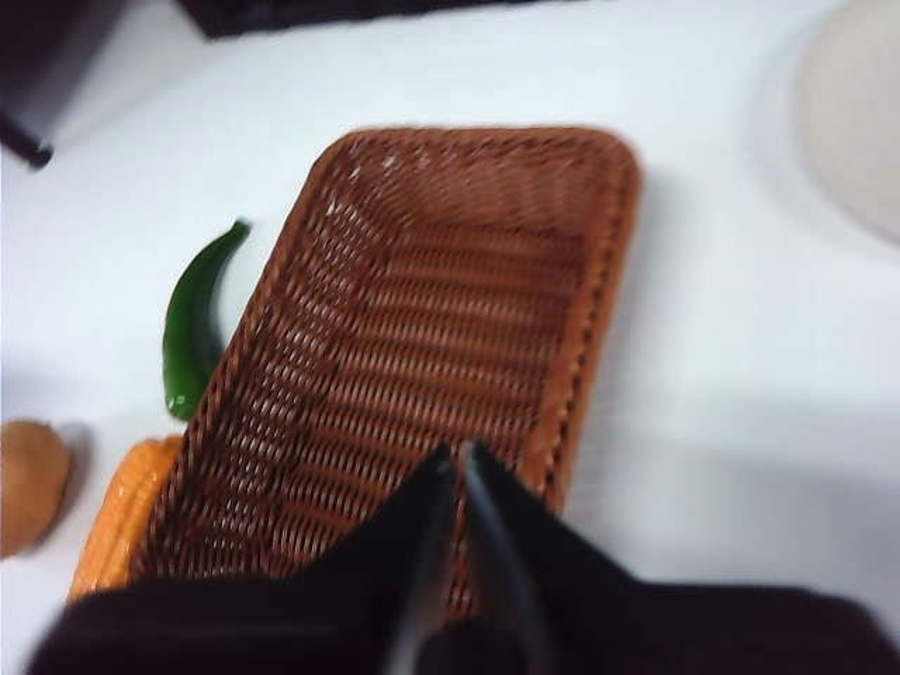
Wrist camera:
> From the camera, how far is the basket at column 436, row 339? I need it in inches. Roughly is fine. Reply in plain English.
The z-distance from the camera to the basket at column 436, row 339 is 14 in.
